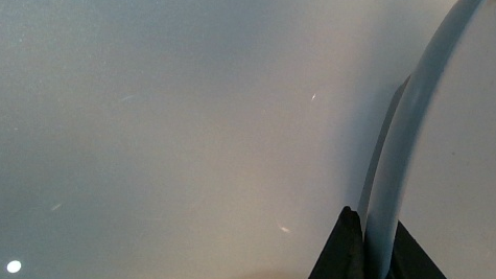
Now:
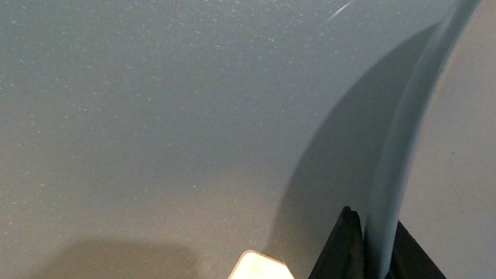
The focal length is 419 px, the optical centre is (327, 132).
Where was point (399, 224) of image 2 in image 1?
on the gripper
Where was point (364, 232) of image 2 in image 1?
on the gripper
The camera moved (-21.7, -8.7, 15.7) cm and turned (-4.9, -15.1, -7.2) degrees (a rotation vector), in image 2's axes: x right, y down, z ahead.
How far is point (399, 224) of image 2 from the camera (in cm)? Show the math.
Same point in image 1: it moves with the camera, so can't triangulate
Depth ≈ 8.6 cm
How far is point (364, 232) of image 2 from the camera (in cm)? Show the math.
Same point in image 1: it moves with the camera, so can't triangulate
Depth ≈ 8.6 cm
